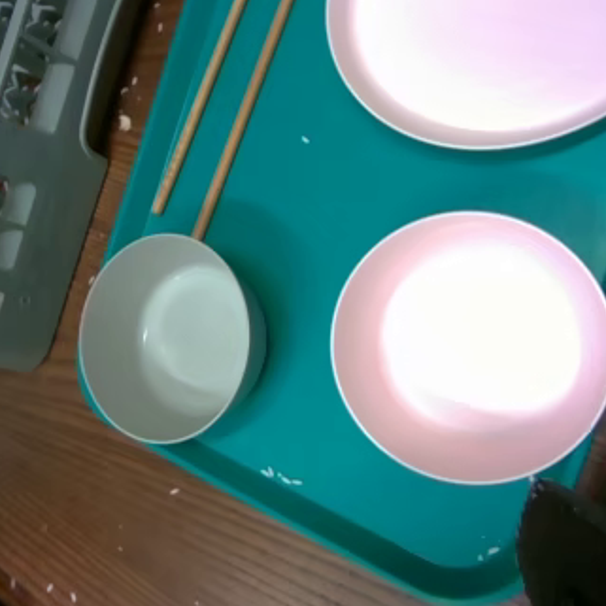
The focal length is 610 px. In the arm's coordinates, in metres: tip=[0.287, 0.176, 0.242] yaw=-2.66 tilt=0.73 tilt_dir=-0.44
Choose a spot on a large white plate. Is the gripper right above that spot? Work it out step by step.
Large white plate: pixel (499, 44)
Going straight down, the gripper lands at: (452, 416)
Error right in the picture ~ 0.030 m
Error up in the picture ~ 0.191 m
Picture right, in the arm's axes = (cos(yaw), sin(yaw)) = (cos(-2.66), sin(-2.66)) = (-0.886, -0.463)
Picture up, in the arm's axes = (-sin(yaw), cos(yaw)) = (0.463, -0.886)
Move = error right * picture right + error up * picture up = 0.030 * (-0.886, -0.463) + 0.191 * (0.463, -0.886) = (0.062, -0.183) m
New position = tip + move = (0.287, 0.176) + (0.062, -0.183) = (0.349, -0.007) m
Distance to move = sqrt(0.062**2 + (-0.183)**2) = 0.193 m
Lined up (within 0.02 m)? 0.193 >= 0.02, so no
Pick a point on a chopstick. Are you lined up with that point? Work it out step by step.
Chopstick: pixel (204, 82)
Going straight down, the gripper lands at: (452, 416)
Error right in the picture ~ -0.150 m
Error up in the picture ~ 0.212 m
Picture right, in the arm's axes = (cos(yaw), sin(yaw)) = (cos(-2.66), sin(-2.66)) = (-0.886, -0.463)
Picture up, in the arm's axes = (-sin(yaw), cos(yaw)) = (0.463, -0.886)
Move = error right * picture right + error up * picture up = -0.150 * (-0.886, -0.463) + 0.212 * (0.463, -0.886) = (0.231, -0.118) m
New position = tip + move = (0.287, 0.176) + (0.231, -0.118) = (0.518, 0.058) m
Distance to move = sqrt(0.231**2 + (-0.118)**2) = 0.259 m
Lined up (within 0.02 m)? 0.259 >= 0.02, so no
